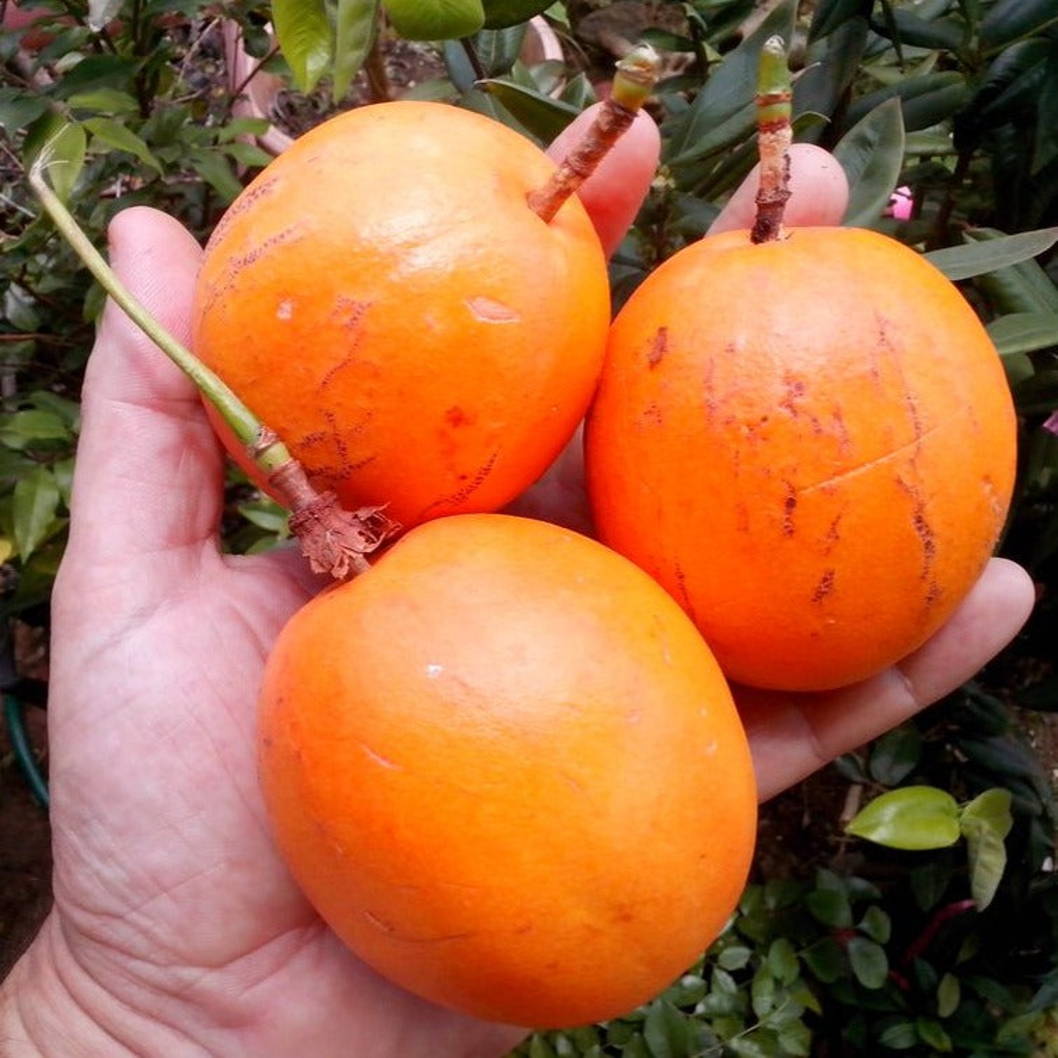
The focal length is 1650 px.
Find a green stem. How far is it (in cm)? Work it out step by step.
Pixel: (264, 447)
Edges: (28, 174), (365, 569)
Span in the image = √((365 - 28)² + (569 - 174)²) = 519 px
True span ≈ 8.3 cm
Depth = focal length × true span / span in the image = 1650 × 8.3 / 519 = 26.4 cm
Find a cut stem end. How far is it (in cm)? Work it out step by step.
Pixel: (600, 131)
Edges: (540, 217), (656, 52)
Span in the image = √((656 - 540)² + (217 - 52)²) = 202 px
True span ≈ 3.1 cm
Depth = focal length × true span / span in the image = 1650 × 3.1 / 202 = 25.3 cm
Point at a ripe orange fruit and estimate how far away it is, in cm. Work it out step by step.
Pixel: (507, 771)
Edges: (356, 578), (671, 977)
Span in the image = √((671 - 356)² + (977 - 578)²) = 508 px
True span ≈ 7.6 cm
Depth = focal length × true span / span in the image = 1650 × 7.6 / 508 = 24.7 cm
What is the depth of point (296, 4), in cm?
27.8
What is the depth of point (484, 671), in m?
0.245
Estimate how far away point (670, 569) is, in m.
0.273
